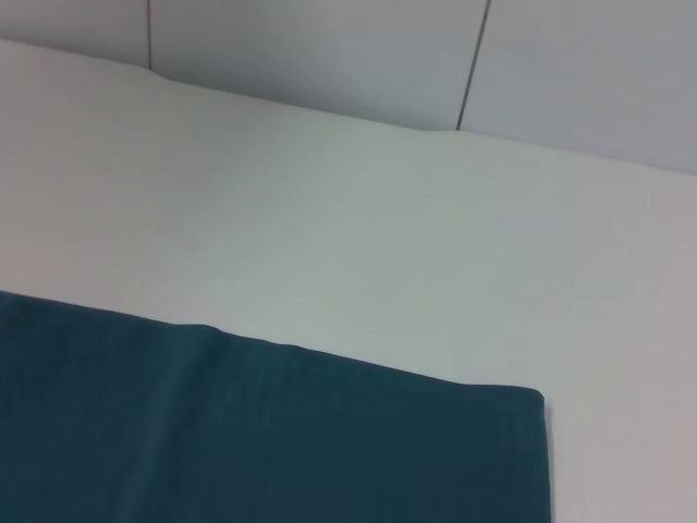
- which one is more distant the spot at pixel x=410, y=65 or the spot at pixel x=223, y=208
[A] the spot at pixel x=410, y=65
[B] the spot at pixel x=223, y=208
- A
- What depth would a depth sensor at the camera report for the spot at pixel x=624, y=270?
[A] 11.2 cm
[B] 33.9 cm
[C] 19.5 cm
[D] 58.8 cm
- D
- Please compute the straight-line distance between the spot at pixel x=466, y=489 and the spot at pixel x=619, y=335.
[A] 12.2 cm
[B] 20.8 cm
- B
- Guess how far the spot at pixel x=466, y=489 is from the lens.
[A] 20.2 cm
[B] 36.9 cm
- B
